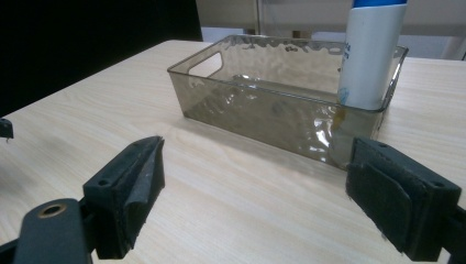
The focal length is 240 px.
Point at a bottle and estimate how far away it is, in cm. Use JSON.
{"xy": [370, 52], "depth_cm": 17.1}
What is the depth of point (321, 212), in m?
0.211
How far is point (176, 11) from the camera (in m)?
1.398
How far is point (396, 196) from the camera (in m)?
0.071
